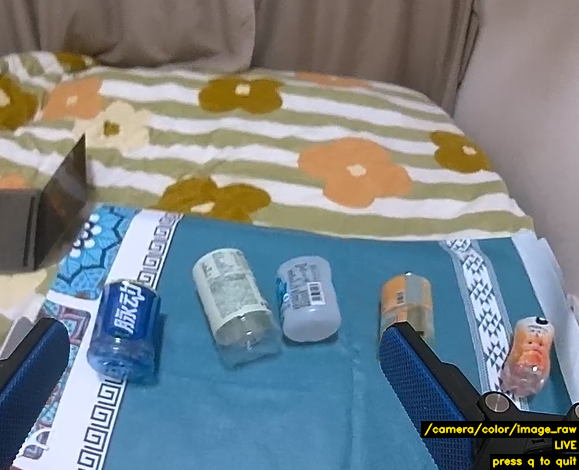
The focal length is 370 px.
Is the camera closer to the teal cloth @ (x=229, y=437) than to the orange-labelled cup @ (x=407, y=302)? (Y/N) Y
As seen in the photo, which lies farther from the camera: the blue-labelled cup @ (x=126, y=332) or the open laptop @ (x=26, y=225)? the open laptop
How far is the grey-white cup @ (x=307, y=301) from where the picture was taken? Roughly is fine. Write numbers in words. thirty-five centimetres
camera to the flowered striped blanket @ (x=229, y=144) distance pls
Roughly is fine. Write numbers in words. ninety-three centimetres
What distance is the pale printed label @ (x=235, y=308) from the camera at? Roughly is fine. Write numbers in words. thirty-four centimetres
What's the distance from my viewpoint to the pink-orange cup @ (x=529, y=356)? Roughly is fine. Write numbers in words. thirty-four centimetres
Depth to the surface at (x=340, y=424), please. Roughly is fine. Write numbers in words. thirty-three centimetres
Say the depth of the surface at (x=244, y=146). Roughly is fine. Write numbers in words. ninety-three centimetres
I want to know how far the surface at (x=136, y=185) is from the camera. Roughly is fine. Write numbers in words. eighty centimetres
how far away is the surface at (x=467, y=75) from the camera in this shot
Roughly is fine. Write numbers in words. one hundred thirty-one centimetres
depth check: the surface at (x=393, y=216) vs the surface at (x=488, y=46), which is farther the surface at (x=488, y=46)
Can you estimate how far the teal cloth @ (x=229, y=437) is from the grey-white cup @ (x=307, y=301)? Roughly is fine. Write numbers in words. fifteen centimetres
